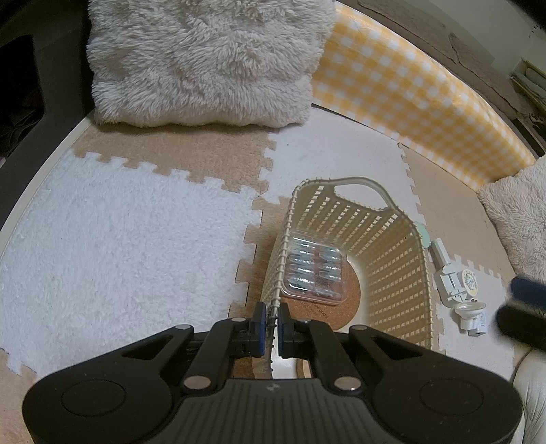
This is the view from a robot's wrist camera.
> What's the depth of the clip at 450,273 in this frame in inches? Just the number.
12.8
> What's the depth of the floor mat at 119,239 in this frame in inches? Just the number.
9.3
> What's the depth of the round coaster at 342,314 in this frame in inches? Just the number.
10.1
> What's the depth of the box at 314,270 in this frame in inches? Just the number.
10.0
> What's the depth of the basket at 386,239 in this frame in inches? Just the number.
10.2
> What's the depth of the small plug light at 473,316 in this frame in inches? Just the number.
11.1
